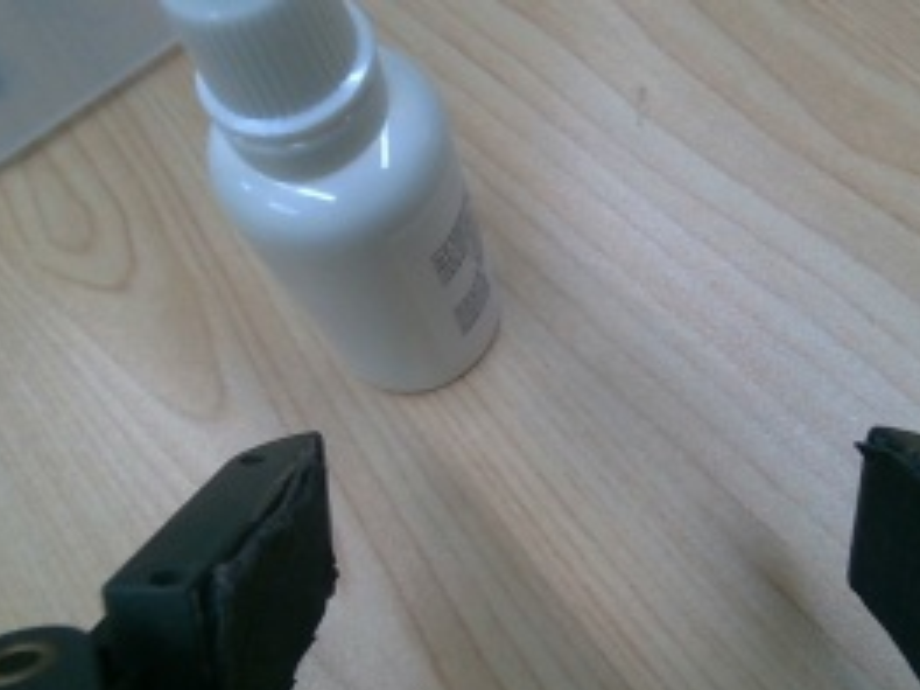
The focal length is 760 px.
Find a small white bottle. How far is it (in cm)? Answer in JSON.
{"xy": [337, 183], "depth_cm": 8.7}
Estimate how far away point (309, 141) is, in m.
0.082
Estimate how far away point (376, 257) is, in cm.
9.6
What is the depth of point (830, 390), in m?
0.127
